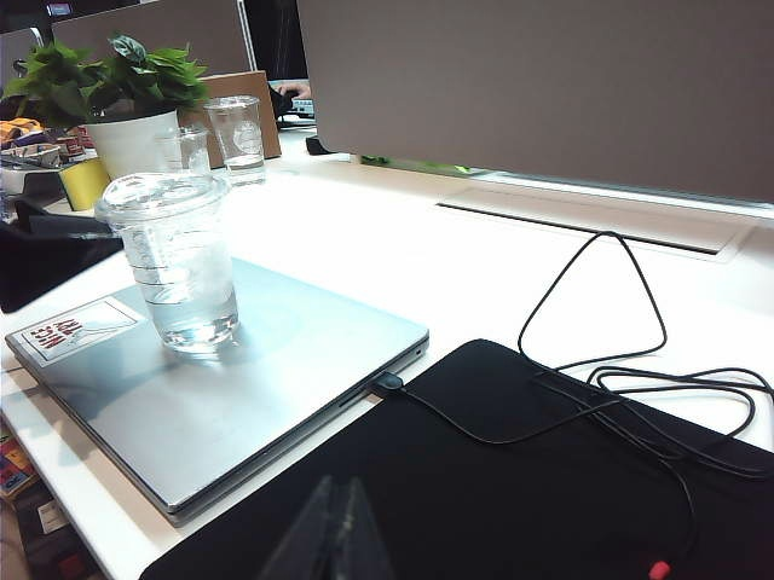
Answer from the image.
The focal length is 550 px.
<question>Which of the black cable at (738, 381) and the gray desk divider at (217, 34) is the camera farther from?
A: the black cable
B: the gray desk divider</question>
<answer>B</answer>
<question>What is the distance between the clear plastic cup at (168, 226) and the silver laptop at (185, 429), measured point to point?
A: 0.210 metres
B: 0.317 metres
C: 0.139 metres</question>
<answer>C</answer>
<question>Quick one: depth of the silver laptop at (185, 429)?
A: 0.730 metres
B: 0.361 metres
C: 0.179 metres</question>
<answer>B</answer>
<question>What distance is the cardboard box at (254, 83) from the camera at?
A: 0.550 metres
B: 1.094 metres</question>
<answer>B</answer>
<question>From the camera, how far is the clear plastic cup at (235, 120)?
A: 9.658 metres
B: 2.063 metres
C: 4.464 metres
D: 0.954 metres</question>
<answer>D</answer>
